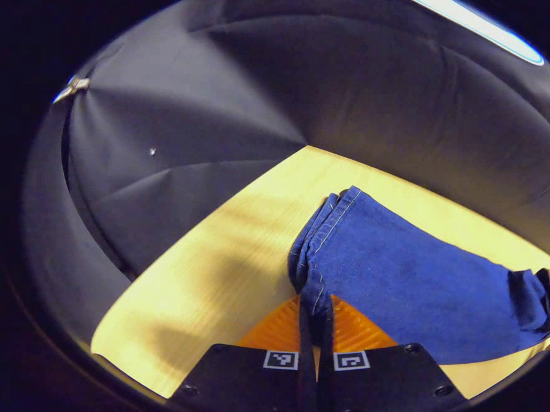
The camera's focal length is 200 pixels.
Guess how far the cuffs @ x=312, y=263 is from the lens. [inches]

Roughly 6.8 in.

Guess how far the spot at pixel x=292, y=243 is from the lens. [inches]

Roughly 8.1 in.

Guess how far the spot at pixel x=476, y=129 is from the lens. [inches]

Roughly 5.5 in.

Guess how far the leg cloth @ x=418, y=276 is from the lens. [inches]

Roughly 6.3 in.

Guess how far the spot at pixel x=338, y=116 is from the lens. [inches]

Roughly 10.7 in.

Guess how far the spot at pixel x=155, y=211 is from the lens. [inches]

Roughly 14.3 in.

